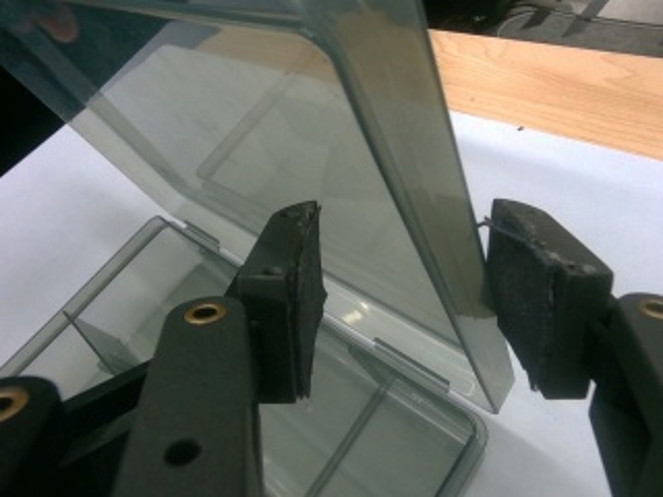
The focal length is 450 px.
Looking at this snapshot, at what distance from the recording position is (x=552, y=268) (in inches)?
2.99

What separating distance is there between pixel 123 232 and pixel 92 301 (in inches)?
3.79

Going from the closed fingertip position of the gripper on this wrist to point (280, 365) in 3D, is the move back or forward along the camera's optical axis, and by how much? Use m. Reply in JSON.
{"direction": "back", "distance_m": 0.029}

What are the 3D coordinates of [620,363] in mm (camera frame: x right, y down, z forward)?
(45, 18, 66)

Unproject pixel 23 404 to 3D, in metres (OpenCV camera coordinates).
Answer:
(-0.040, 0.020, 0.062)

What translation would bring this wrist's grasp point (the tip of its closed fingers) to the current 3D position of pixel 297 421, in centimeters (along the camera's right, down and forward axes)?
(-3.3, 6.8, 8.3)

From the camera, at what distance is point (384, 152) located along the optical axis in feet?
0.23

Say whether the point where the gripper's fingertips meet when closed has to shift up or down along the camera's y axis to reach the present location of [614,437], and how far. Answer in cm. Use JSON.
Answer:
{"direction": "down", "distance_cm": 2.4}

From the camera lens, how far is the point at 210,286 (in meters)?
0.26

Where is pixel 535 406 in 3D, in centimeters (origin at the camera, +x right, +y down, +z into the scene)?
(7.7, 6.0, 16.3)

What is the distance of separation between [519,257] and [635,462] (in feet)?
0.13

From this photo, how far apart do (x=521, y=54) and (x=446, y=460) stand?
0.28 metres

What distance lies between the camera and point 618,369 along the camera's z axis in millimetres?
67

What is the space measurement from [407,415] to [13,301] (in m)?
0.29

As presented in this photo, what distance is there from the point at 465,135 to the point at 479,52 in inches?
4.44

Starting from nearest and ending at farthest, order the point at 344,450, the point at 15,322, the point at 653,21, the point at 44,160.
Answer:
the point at 344,450 < the point at 15,322 < the point at 44,160 < the point at 653,21

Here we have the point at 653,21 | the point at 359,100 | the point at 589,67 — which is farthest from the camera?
the point at 653,21

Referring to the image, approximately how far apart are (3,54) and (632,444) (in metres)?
0.25

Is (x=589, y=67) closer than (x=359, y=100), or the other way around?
(x=359, y=100)

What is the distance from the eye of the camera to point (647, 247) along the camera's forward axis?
0.585 feet

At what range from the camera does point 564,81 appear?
0.28m

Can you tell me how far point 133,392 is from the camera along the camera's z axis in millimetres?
75

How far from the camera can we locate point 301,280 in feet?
0.28

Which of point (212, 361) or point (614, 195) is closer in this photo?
point (212, 361)

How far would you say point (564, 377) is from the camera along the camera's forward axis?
0.08 metres

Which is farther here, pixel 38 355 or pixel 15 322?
pixel 15 322

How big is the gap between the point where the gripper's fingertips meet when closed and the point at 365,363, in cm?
9.5
